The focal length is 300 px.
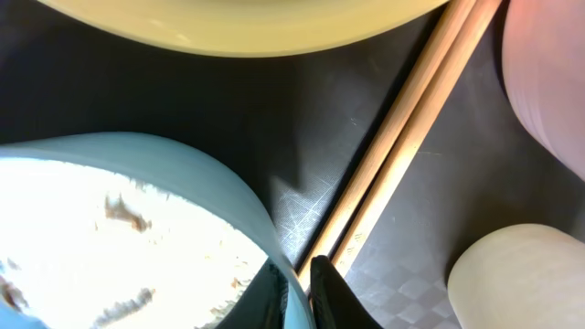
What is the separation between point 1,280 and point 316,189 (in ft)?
0.395

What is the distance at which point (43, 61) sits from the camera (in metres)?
0.088

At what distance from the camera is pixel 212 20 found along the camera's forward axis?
73mm

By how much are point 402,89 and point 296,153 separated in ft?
0.138

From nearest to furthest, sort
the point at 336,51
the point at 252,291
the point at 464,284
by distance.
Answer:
the point at 252,291 → the point at 336,51 → the point at 464,284

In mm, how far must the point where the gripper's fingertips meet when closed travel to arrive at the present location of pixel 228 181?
35

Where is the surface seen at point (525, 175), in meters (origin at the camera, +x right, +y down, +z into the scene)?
(0.092, 0.004, 0.118)

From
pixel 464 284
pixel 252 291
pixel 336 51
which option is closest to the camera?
pixel 252 291

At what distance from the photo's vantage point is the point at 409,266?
0.134 meters

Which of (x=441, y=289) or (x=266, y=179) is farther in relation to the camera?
(x=441, y=289)

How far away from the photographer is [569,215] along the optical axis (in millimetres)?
128

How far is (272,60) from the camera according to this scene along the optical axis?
9.3 centimetres

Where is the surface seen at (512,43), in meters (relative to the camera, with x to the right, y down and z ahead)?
(0.065, -0.036, 0.087)

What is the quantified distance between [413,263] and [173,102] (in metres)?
0.119

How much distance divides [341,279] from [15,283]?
0.121 meters

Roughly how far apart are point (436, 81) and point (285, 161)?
0.188 ft

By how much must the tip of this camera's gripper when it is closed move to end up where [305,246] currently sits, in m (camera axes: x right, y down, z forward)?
(0.005, 0.000, 0.029)

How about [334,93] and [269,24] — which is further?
[334,93]

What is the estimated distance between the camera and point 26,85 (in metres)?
0.090

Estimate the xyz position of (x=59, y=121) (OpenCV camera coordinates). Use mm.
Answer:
(-77, -14, 96)

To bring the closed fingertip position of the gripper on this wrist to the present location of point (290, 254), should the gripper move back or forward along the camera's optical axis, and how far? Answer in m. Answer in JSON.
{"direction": "forward", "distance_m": 0.030}

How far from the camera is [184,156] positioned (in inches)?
3.69

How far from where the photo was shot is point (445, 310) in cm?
14.8

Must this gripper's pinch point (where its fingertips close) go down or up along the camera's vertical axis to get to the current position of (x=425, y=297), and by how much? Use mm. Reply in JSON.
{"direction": "down", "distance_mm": 31}

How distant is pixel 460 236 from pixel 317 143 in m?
0.078

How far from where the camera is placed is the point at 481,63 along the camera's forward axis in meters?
0.098
